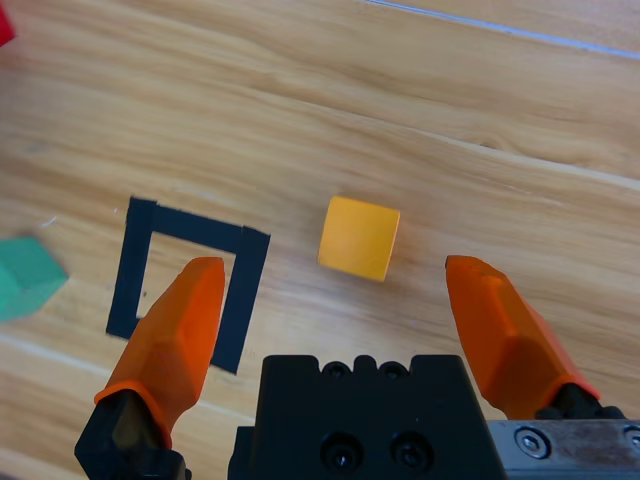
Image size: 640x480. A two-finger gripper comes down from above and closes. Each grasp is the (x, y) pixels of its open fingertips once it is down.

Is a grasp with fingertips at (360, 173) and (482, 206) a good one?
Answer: No

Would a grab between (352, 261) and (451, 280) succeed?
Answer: No

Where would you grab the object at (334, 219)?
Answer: [[311, 223], [408, 245]]

